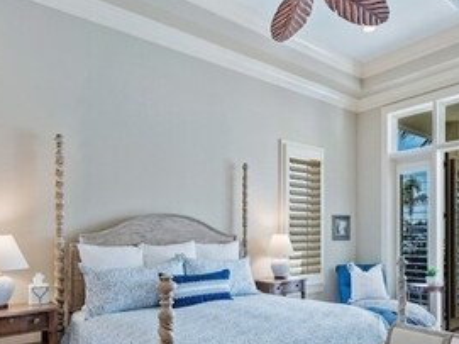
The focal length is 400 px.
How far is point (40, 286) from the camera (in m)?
3.086
